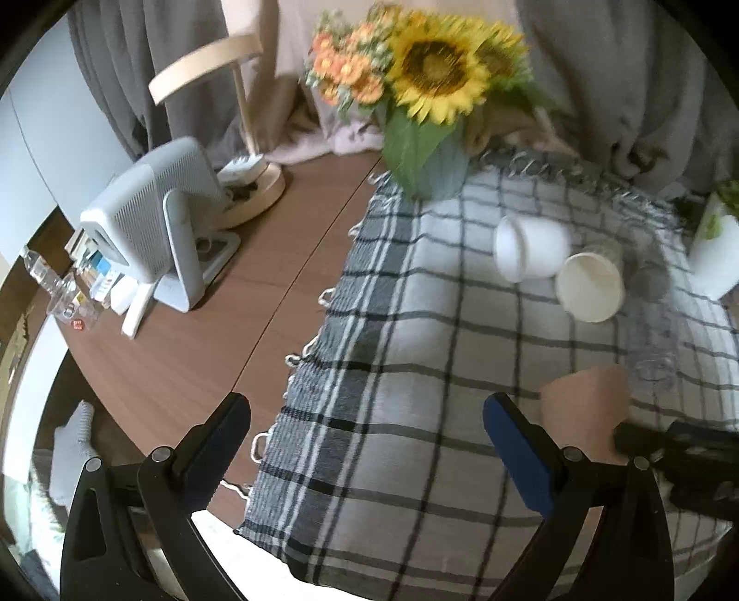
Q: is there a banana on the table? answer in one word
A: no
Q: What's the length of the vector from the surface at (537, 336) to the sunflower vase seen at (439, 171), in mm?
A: 234
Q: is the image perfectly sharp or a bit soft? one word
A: soft
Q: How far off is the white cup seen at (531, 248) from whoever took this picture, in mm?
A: 227
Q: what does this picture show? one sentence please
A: a gripper's view of a wooden table partly covered by a checked cloth, with cups, a vase of flowers, a lamp and a white boxy device on a stand.
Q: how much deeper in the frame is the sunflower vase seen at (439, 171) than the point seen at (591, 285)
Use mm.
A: 121
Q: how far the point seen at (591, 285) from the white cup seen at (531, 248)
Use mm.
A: 71
